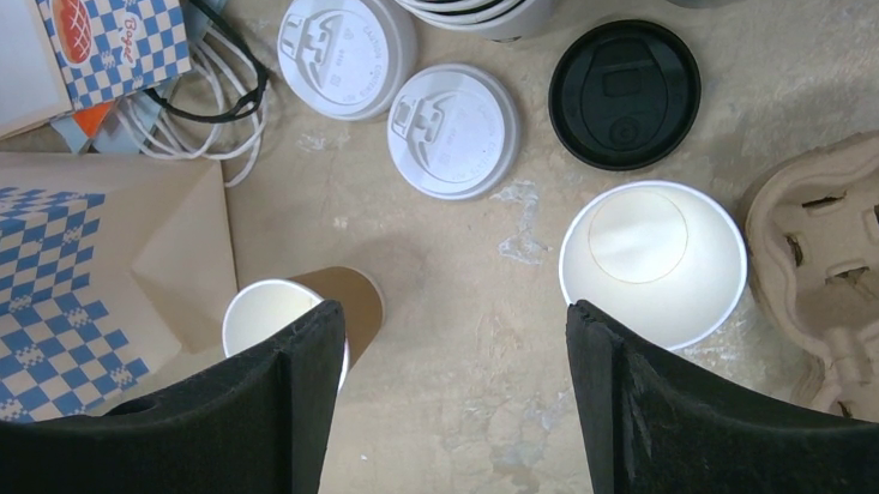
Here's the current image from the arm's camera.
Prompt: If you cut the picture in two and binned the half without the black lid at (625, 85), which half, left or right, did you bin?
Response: Left

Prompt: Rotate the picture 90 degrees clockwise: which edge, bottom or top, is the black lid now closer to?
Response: Bottom

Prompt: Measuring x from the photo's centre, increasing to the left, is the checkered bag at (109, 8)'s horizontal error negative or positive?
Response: Positive

